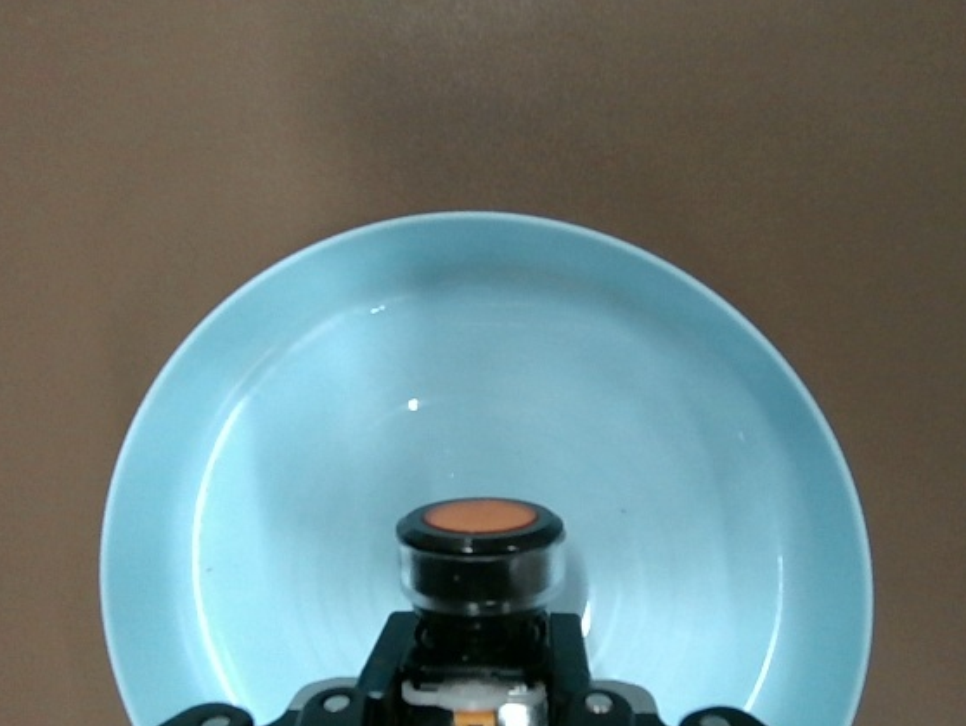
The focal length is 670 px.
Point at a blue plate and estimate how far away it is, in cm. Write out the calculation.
Position in the image: (428, 357)
Edge pixels: (119, 461), (855, 500)
Size in the image = √((855 - 119)² + (500 - 461)²) = 737 px
True size ≈ 17.4 cm
Depth = focal length · true size / size in the image = 670 · 17.4 / 737 = 15.8 cm
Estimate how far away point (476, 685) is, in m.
0.13
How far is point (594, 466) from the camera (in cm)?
16.8
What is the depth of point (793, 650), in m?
0.17
